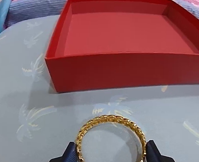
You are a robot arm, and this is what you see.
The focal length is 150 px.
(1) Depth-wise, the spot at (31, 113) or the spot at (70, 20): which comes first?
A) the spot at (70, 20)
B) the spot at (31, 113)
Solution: B
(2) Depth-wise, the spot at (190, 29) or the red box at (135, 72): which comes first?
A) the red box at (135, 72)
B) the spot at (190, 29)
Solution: A
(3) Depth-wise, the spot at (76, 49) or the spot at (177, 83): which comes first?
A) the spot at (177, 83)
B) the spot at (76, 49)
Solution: A
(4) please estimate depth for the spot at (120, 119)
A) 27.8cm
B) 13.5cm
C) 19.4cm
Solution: B
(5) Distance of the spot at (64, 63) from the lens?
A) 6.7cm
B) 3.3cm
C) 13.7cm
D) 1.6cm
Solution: C
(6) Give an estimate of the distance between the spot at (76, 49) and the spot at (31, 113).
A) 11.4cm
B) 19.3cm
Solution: A
